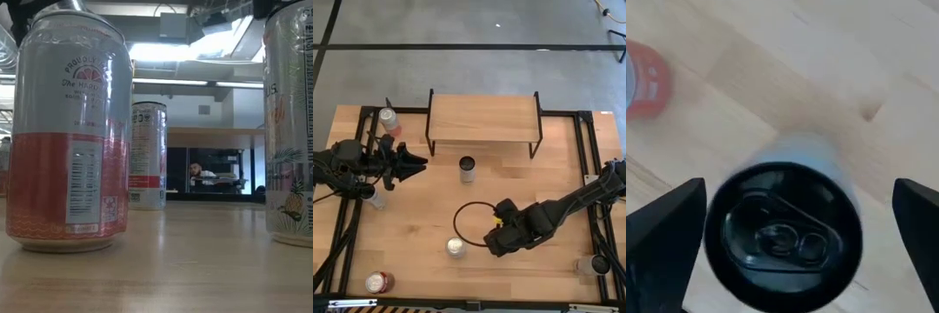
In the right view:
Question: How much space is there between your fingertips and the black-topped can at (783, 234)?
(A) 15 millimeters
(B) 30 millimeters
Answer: A

